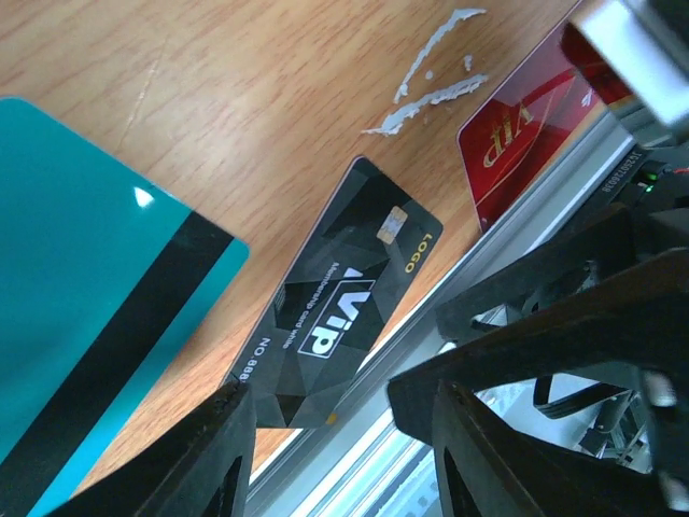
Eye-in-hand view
The gripper should point straight at the red card seen at (524, 123). How far must it move in each in-plane direction? (in inches)
=> 2.6 inches right; 1.9 inches up.
how far in front of the tool tip is the black card seen at (371, 239), along the approach
(in inches)
=> 1.8 inches.
How do I reposition the tool tip sideways and up or down so it's aimed at the black card seen at (371, 239)? (in inches)
=> 0.3 inches right; 0.8 inches up.
